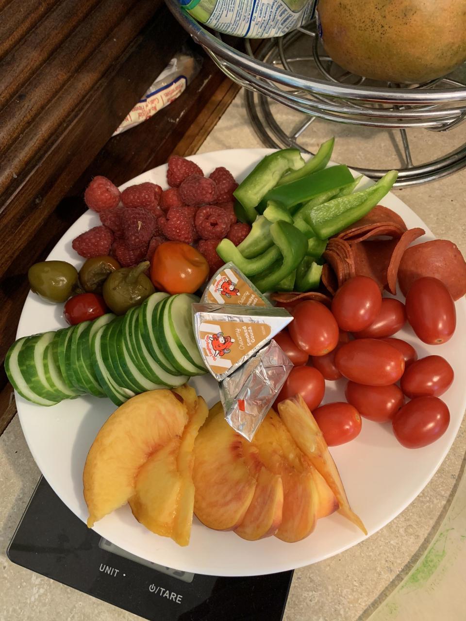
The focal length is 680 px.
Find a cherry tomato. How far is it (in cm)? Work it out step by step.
Position in the image: (370, 362)
Edge pixels: (335, 356), (404, 368)
Apparent size = √((404 − 335)² + (368 − 356)²) = 70 px
True size ≈ 3.8 cm
Distance = focal length × true size / apparent size = 680 × 3.8 / 70 = 36.9 cm
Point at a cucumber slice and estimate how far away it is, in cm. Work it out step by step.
Position in the image: (103, 370)
Edge pixels: (93, 333), (119, 405)
Apparent size = √((119 − 93)² + (405 − 333)²) = 77 px
True size ≈ 4.2 cm
Distance = focal length × true size / apparent size = 680 × 4.2 / 77 = 37.1 cm
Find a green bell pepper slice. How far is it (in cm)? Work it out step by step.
Position in the image: (307, 187)
Edge pixels: (257, 206), (350, 172)
Apparent size = √((350 − 257)² + (206 − 172)²) = 99 px
True size ≈ 5.9 cm
Distance = focal length × true size / apparent size = 680 × 5.9 / 99 = 40.5 cm
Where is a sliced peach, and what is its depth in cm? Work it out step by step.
Position in the image: (188, 472)
Edge pixels: (179, 544), (191, 388)
Apparent size = √((191 − 179)² + (544 − 388)²) = 156 px
True size ≈ 7.9 cm
Distance = focal length × true size / apparent size = 680 × 7.9 / 156 = 34.4 cm
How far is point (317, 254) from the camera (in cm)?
41.8
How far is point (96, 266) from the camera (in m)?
0.405
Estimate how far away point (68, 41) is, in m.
0.381
